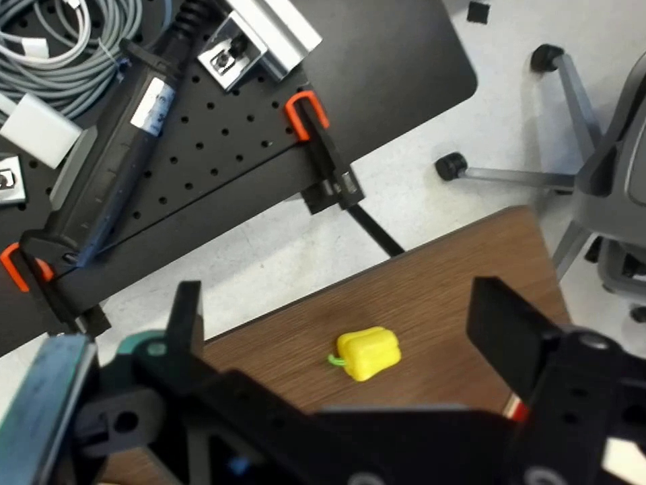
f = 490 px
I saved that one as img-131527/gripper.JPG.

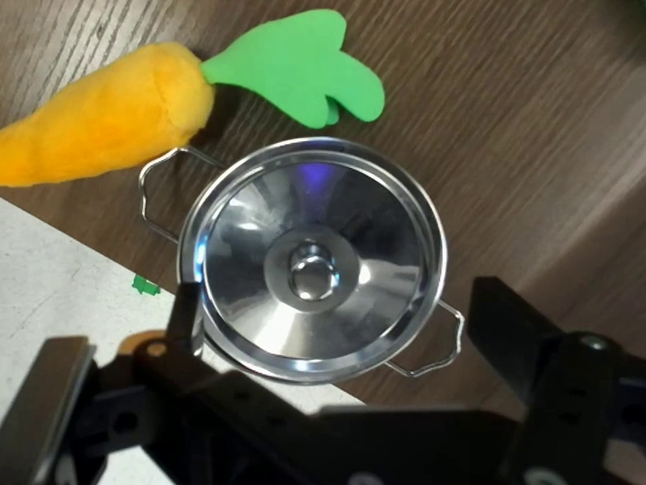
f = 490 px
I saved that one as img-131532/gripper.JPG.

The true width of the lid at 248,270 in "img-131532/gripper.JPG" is 10 centimeters.
